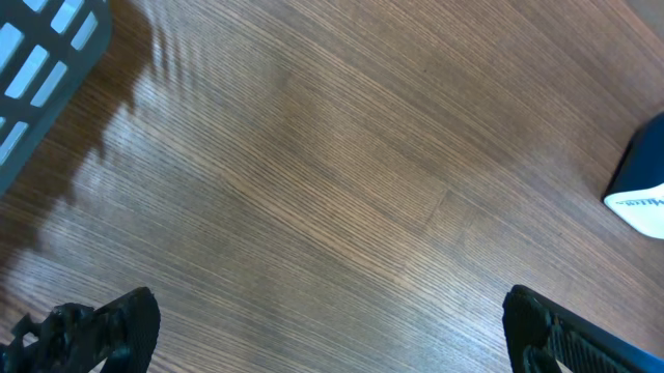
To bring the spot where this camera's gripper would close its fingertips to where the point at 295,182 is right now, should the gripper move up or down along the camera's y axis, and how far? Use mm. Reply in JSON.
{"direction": "up", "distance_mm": 37}

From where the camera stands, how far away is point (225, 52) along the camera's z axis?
0.815ft

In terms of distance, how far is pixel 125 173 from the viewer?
230 mm

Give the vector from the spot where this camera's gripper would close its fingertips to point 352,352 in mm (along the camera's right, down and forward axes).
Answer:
(17, 100, 176)

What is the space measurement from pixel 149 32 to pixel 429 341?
12.84 inches

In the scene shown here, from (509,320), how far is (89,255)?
250 mm

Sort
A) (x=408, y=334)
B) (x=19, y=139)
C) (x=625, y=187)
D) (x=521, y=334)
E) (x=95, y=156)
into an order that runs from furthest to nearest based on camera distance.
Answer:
1. (x=625, y=187)
2. (x=408, y=334)
3. (x=95, y=156)
4. (x=19, y=139)
5. (x=521, y=334)

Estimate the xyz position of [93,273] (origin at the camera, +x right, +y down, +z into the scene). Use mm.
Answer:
(-161, 58, 224)

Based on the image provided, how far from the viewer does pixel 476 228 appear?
303 millimetres

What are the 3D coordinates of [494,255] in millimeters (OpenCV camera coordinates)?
(148, 62, 307)

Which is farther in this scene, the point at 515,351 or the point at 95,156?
the point at 95,156

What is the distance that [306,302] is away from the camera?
0.262 metres

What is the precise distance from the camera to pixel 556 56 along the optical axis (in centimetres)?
32.9

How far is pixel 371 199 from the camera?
27.7 centimetres

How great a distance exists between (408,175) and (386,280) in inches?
3.52

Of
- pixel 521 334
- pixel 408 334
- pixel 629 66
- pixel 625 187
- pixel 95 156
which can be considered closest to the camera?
pixel 521 334

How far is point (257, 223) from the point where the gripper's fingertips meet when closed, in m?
0.167

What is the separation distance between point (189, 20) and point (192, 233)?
15.5cm

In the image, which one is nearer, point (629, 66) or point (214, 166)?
point (214, 166)

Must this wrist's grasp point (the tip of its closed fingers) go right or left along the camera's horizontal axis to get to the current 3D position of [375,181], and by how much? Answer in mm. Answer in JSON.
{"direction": "right", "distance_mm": 36}

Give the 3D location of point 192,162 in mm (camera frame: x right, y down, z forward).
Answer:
(-101, -18, 241)

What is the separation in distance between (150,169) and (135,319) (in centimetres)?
17.6

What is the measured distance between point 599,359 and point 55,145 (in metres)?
0.287

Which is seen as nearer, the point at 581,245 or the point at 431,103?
the point at 431,103

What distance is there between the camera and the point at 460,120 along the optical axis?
0.300 m

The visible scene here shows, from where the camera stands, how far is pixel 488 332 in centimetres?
30.5

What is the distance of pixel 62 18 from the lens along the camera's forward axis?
15.8 cm
